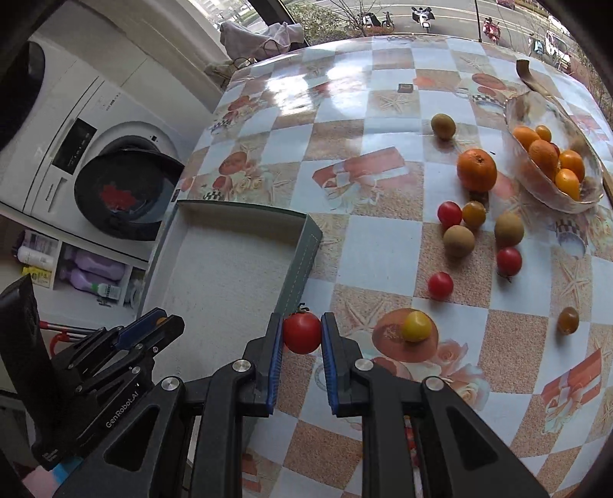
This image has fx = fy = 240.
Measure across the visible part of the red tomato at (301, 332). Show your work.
Actual span ≈ 2.1 cm
Opposite edges: (287, 347), (317, 317)
Span in the image = sqrt((317 - 287)^2 + (347 - 317)^2) = 42 px
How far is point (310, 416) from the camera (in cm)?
17.3
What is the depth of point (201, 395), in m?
0.065
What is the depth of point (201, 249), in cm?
27.9
